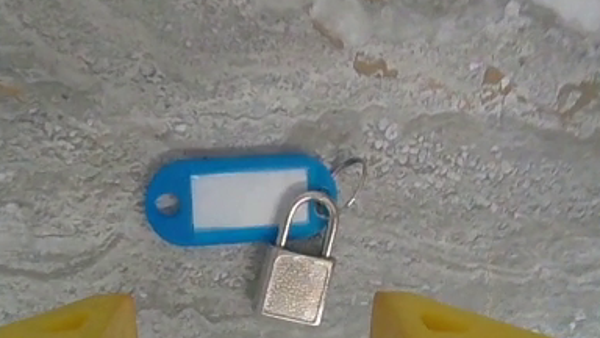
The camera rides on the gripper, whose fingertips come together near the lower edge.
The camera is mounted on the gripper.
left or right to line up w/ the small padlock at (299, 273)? right
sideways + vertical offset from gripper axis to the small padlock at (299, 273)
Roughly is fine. right 1 cm and down 3 cm
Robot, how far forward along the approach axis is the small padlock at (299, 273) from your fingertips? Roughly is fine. 5 cm
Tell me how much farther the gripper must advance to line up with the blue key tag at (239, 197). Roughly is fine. 6 cm
